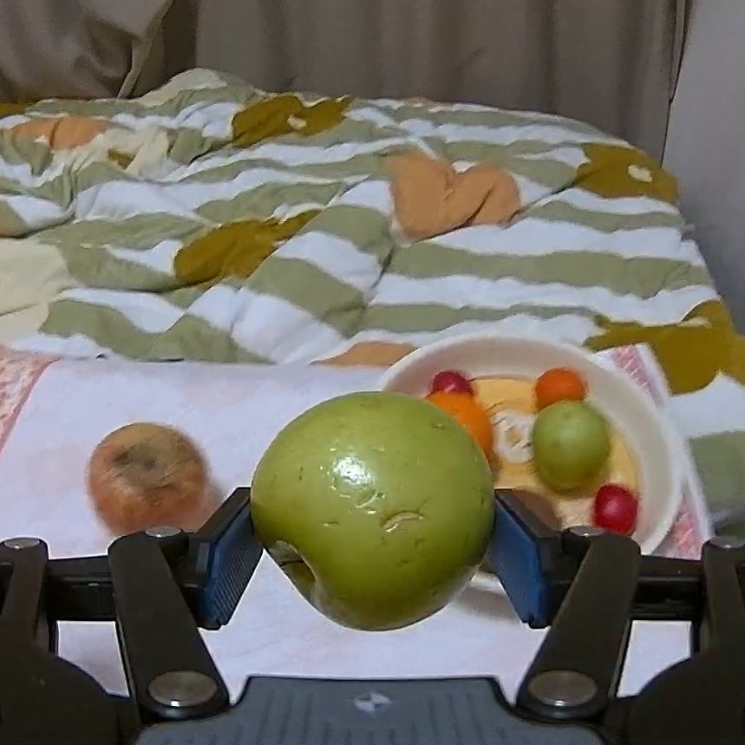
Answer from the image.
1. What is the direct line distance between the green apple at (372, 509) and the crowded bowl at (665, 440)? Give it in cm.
32.7
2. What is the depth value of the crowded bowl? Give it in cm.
37.8
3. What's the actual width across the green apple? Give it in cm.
4.5
